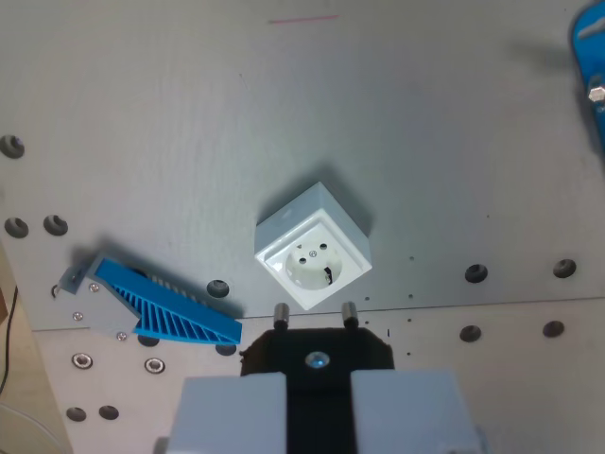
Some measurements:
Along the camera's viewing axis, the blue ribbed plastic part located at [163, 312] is 17 inches out.
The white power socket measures 3 inches across.
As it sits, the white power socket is 2 inches tall.
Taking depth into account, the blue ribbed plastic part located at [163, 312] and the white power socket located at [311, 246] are 5 inches apart.
